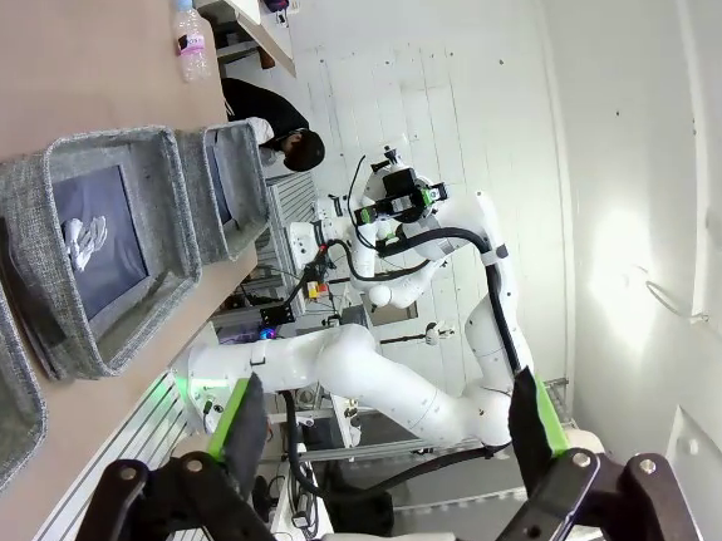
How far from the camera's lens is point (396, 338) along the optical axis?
3.548 m

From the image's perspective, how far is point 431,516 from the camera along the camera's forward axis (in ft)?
10.177

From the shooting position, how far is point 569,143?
3.236 metres

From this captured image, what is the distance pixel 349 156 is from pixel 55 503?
11.271 ft

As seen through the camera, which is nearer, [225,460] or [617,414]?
[225,460]

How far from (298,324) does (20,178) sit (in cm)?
215.2

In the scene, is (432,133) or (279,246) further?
(432,133)

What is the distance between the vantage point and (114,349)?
418 millimetres

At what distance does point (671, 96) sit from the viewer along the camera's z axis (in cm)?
178.8

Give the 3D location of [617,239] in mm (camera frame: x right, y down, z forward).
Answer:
(1718, -207, 2718)

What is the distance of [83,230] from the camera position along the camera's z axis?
16.76 inches

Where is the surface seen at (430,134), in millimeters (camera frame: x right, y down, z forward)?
(551, -1081, 3495)

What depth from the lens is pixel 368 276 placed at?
2.023 metres

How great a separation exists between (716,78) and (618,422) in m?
2.554

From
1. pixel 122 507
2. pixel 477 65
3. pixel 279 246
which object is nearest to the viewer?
pixel 122 507

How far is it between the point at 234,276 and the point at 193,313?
21.8cm

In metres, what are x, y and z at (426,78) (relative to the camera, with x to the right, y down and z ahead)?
(0.517, -1.523, 3.366)

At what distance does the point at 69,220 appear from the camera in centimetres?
42.8

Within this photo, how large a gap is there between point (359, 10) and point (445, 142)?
4.196 feet

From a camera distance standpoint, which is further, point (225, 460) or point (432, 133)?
point (432, 133)

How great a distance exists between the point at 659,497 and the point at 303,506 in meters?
1.228

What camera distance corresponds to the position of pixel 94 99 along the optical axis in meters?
0.490

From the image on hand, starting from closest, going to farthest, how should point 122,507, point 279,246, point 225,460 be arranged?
point 122,507 → point 225,460 → point 279,246
